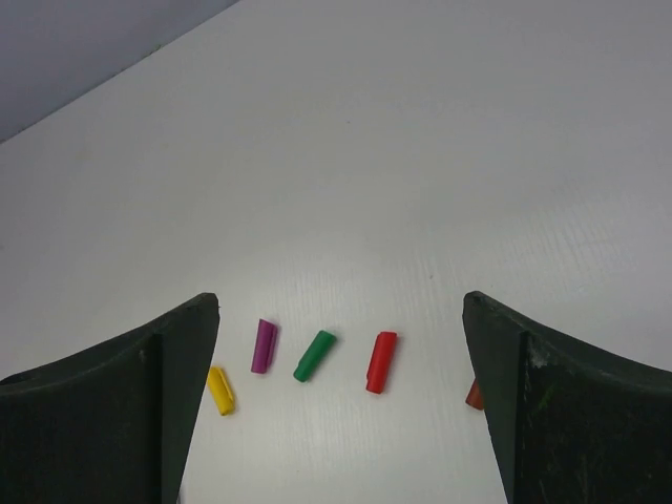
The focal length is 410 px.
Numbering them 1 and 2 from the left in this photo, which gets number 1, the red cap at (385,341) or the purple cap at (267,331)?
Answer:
the purple cap
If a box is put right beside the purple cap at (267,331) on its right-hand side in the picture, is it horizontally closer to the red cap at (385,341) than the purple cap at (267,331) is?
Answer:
yes
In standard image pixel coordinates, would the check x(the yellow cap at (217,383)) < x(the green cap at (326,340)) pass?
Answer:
yes
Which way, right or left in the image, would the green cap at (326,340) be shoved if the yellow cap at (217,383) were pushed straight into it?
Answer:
right
